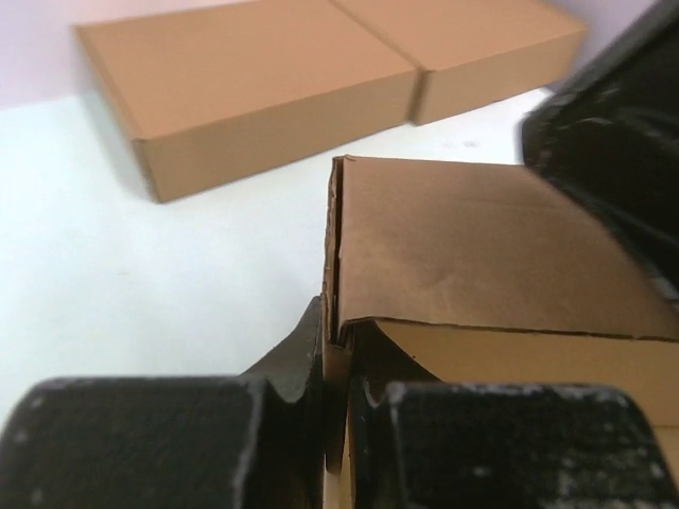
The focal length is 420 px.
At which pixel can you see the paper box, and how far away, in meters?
(477,244), 0.093 meters

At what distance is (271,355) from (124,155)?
0.341 meters

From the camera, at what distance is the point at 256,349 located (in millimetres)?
267

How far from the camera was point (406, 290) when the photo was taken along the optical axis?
80 millimetres

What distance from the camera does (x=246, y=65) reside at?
0.357 m

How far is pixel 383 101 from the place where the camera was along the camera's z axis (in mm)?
392

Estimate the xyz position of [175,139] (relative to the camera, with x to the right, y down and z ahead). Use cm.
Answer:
(-12.1, -8.6, 29.8)

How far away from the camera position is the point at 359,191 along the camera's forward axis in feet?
0.334

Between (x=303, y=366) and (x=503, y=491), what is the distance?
61 millimetres

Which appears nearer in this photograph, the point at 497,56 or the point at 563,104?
the point at 563,104

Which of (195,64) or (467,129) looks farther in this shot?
(467,129)

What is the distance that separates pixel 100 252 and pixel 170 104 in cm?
12.2

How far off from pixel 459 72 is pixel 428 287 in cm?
39.7

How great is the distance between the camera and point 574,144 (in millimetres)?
86

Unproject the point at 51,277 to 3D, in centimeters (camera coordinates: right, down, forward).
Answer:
(-20.0, 1.3, 28.2)

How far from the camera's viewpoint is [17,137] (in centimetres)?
36.2

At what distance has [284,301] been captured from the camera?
0.955ft

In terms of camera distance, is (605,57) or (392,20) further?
(392,20)
